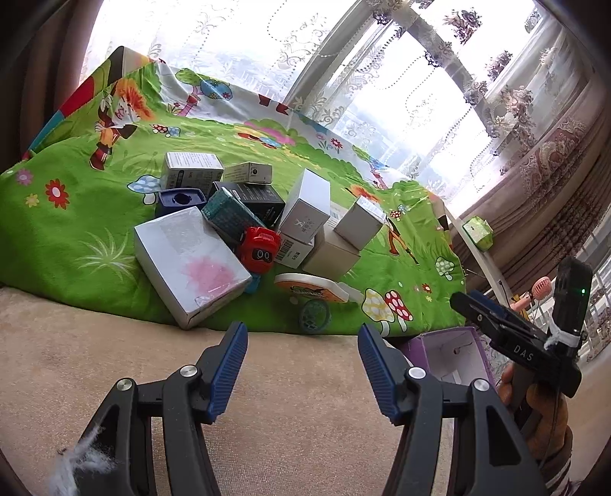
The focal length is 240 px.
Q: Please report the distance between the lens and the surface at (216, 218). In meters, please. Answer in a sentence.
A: The z-distance from the camera to the surface at (216, 218) is 0.189 m.
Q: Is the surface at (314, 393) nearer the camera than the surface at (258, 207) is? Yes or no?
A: yes
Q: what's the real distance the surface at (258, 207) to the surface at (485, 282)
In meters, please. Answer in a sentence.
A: The distance from the surface at (258, 207) to the surface at (485, 282) is 1.487 m.
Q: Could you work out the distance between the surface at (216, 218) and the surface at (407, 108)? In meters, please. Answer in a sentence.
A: The segment joining the surface at (216, 218) and the surface at (407, 108) has a length of 0.771 m.
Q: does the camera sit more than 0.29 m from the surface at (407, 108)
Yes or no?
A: yes
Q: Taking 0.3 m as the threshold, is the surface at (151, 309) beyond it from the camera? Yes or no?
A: no
